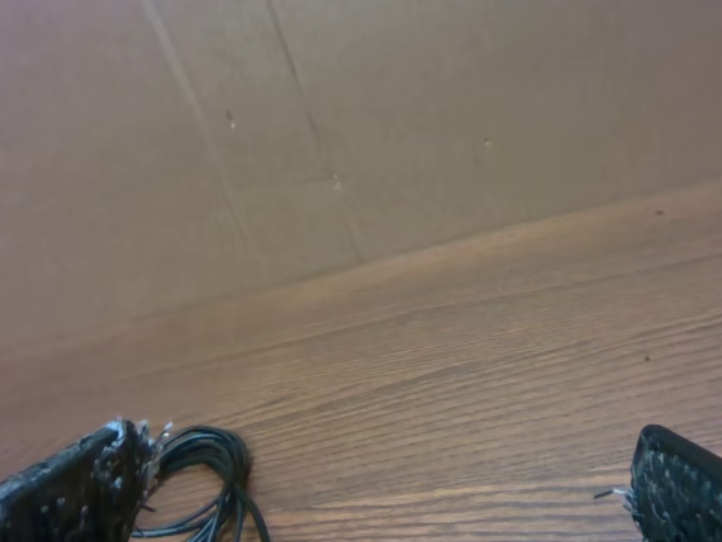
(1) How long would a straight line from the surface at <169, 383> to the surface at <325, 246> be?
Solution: About 0.253 meters
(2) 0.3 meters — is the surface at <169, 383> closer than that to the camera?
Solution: No
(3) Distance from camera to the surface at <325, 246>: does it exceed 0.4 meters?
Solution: Yes
